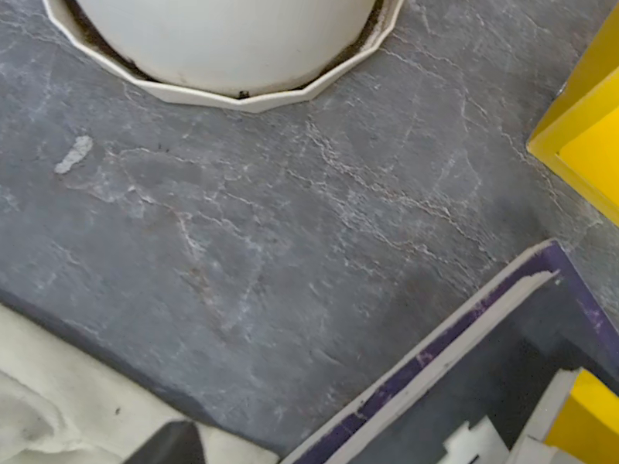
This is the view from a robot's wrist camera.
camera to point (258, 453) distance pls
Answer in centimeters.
20.8
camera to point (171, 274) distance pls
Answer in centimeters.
22.2
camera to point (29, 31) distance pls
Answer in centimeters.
23.7
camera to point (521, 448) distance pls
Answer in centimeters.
16.7
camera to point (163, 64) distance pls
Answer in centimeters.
21.0
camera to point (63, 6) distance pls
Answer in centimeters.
22.9
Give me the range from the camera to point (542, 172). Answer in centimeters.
24.1
